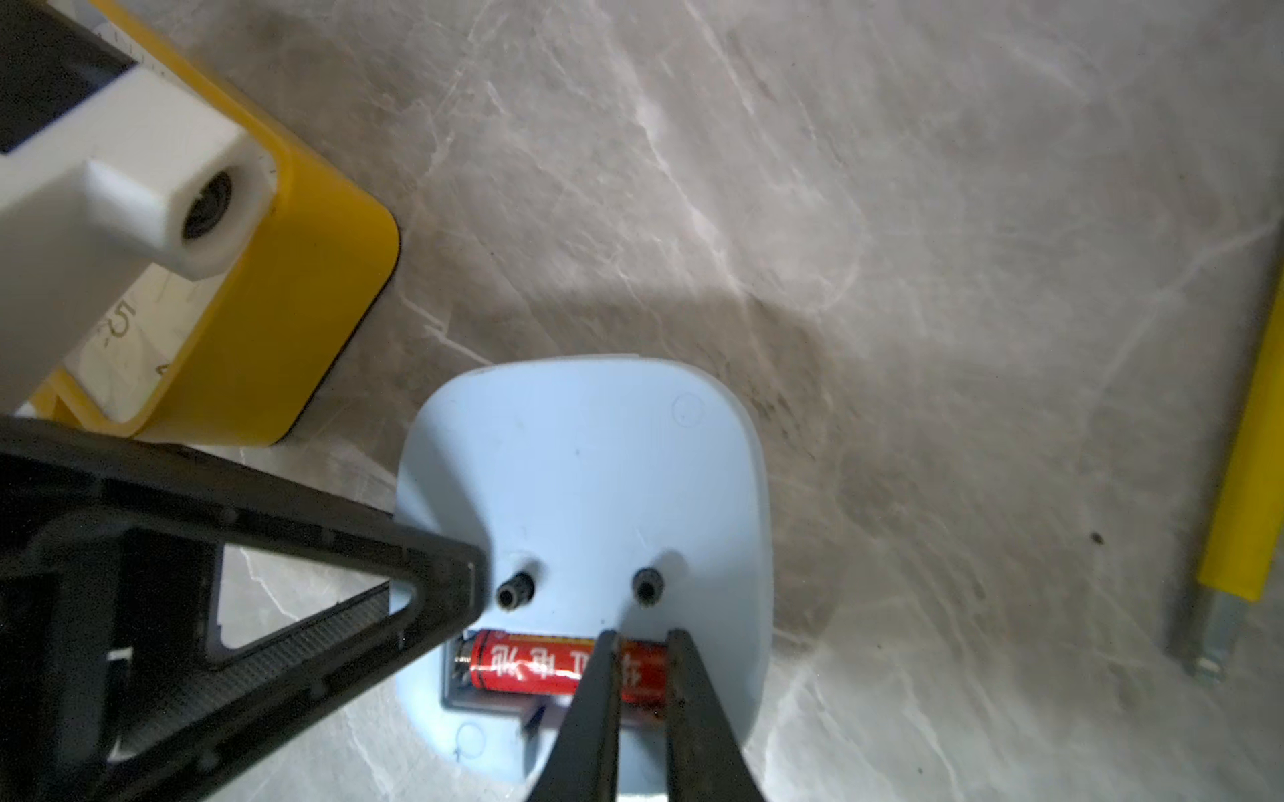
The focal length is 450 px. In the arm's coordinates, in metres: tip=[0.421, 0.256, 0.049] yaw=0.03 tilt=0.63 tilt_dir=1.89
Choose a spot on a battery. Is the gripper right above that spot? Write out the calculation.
Battery: pixel (534, 672)
Spot straight below the gripper: (641, 656)
Gap right in the picture ~ -0.025 m
Gap up in the picture ~ -0.005 m
Picture right, in the arm's axes = (cos(yaw), sin(yaw)) = (cos(0.03), sin(0.03)) = (1.000, 0.030)
Picture up, in the arm's axes = (-sin(yaw), cos(yaw)) = (-0.030, 1.000)
Move = gap right * picture right + gap up * picture up = -0.025 * (1.000, 0.030) + (-0.005) * (-0.030, 1.000) = (-0.025, -0.006) m
Goal = tip + move = (0.421, 0.256) + (-0.025, -0.006) = (0.396, 0.250) m
Length of the move = sqrt((-0.025)**2 + (-0.006)**2) = 0.026 m
Lined up (within 0.02 m)? 0.026 >= 0.02, so no
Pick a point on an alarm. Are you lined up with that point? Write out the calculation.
Alarm: pixel (590, 484)
Spot straight below the gripper: (641, 656)
Gap right in the picture ~ -0.012 m
Gap up in the picture ~ 0.033 m
Picture right, in the arm's axes = (cos(yaw), sin(yaw)) = (cos(0.03), sin(0.03)) = (1.000, 0.030)
Picture up, in the arm's axes = (-sin(yaw), cos(yaw)) = (-0.030, 1.000)
Move = gap right * picture right + gap up * picture up = -0.012 * (1.000, 0.030) + 0.033 * (-0.030, 1.000) = (-0.013, 0.033) m
Goal = tip + move = (0.421, 0.256) + (-0.013, 0.033) = (0.408, 0.289) m
Length of the move = sqrt((-0.013)**2 + 0.033**2) = 0.035 m
Lined up (within 0.02 m)? 0.035 >= 0.02, so no
